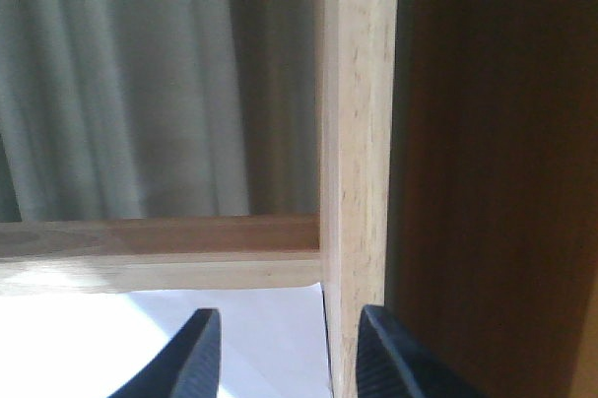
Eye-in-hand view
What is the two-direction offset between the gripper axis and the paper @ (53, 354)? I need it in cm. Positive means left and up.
(14.6, -11.9)

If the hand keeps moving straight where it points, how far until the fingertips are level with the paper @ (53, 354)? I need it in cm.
15.8

